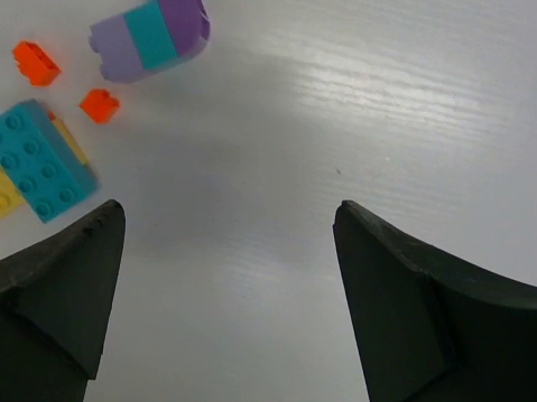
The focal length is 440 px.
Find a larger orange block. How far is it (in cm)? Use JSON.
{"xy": [35, 65], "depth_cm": 24.7}
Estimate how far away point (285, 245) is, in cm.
26.5
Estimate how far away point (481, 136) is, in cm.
24.8
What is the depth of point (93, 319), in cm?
11.5
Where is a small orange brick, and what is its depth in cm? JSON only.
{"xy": [98, 104], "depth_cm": 24.8}
